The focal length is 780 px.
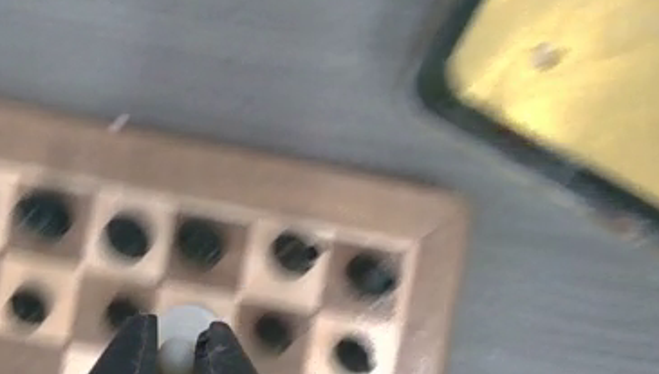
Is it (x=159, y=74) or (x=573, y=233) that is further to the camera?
(x=573, y=233)

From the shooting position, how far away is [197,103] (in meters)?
0.323

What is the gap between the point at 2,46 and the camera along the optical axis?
306 mm

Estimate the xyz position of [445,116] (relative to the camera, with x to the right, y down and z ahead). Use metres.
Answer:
(0.044, -0.027, 0.324)

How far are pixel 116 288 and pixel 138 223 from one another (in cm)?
2.6

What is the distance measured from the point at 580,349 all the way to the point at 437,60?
5.69 inches

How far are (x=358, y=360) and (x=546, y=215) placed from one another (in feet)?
0.357

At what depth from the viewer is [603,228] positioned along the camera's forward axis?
35.9cm

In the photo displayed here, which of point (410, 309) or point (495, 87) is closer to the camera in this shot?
point (410, 309)

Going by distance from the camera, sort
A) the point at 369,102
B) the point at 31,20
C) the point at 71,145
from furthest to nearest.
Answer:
1. the point at 369,102
2. the point at 31,20
3. the point at 71,145

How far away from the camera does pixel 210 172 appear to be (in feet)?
0.977

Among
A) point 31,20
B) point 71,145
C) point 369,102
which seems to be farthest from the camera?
point 369,102

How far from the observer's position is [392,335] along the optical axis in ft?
1.015

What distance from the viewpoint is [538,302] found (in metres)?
0.352

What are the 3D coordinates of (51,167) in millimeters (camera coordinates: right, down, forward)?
(-105, -8, 284)

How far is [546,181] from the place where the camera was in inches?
13.68

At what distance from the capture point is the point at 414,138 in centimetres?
34.3

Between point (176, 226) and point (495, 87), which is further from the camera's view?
point (495, 87)

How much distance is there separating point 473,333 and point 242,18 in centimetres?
16.5

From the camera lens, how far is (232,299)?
296 mm

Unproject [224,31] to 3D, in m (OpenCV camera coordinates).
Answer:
(-0.044, -0.064, 0.328)

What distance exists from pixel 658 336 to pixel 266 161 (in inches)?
7.49

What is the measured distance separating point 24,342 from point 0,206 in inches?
2.05
